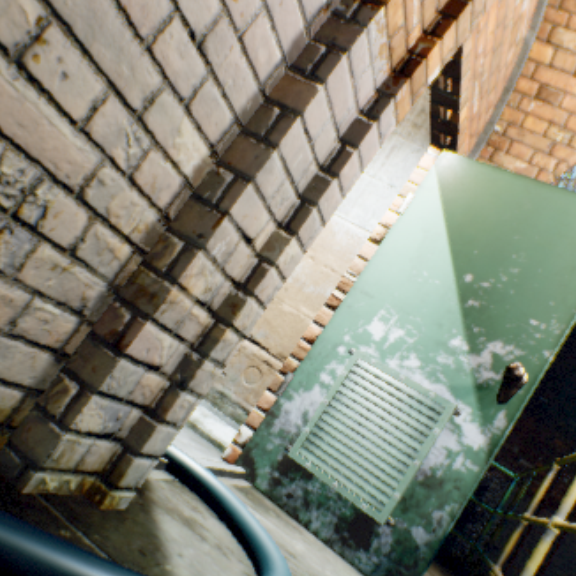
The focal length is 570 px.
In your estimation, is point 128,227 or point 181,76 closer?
point 181,76

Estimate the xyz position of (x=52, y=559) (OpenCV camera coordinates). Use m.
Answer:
(-0.35, 0.41, 0.85)

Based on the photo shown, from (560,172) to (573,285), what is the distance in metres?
1.19

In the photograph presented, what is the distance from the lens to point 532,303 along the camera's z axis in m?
2.65

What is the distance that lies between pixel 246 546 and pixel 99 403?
0.75 meters

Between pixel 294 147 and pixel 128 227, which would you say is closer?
pixel 128 227

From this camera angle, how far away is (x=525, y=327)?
2609 millimetres

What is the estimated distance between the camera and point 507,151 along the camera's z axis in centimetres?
357

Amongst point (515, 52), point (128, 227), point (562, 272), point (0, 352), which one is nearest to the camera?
point (0, 352)

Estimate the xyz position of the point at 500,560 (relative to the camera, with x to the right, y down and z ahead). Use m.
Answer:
(1.63, 2.09, 4.09)

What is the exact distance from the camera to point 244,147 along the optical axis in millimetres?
1340

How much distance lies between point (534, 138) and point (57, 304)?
3.22m

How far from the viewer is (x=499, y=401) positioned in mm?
2488

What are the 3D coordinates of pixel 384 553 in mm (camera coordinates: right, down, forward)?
(433, 1189, 2418)

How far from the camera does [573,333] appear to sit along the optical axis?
9.05 meters

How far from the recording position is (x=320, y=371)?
2941mm

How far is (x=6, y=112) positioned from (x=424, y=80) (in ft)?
3.74

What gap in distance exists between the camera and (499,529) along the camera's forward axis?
5245mm

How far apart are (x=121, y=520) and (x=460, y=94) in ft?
7.84

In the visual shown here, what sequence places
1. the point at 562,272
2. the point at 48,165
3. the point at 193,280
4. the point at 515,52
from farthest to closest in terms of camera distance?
1. the point at 515,52
2. the point at 562,272
3. the point at 193,280
4. the point at 48,165

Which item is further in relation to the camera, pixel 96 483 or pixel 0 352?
pixel 96 483

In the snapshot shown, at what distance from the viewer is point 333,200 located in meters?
1.55

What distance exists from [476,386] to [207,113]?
1898 mm
